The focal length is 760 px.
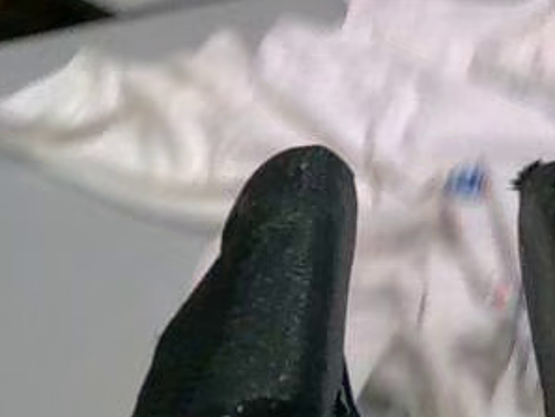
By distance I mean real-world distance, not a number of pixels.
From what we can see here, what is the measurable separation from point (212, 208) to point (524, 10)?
1.315 ft

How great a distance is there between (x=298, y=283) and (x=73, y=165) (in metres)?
0.412

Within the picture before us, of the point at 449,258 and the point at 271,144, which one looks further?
the point at 271,144

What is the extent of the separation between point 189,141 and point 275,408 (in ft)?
1.348

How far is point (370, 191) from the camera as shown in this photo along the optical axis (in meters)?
0.397

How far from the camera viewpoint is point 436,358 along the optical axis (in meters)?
0.278

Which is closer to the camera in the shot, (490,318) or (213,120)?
(490,318)

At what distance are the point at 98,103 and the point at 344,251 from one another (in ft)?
1.473

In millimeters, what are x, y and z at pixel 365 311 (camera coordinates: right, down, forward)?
(35, 41, 305)

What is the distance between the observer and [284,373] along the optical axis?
0.063 m

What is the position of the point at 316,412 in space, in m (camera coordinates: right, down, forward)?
(0.003, 0.016, 0.063)

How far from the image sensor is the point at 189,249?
15.38 inches

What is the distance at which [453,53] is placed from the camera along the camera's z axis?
570 mm

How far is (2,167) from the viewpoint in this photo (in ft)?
1.562

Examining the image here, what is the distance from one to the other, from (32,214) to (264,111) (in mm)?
155

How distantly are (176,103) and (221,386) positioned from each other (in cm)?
45.1

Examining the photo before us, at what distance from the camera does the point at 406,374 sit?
10.95 inches

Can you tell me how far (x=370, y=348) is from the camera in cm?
28.9

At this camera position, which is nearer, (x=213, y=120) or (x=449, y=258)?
(x=449, y=258)

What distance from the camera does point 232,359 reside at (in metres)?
0.064

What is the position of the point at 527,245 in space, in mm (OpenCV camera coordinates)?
(32, 5, 95)
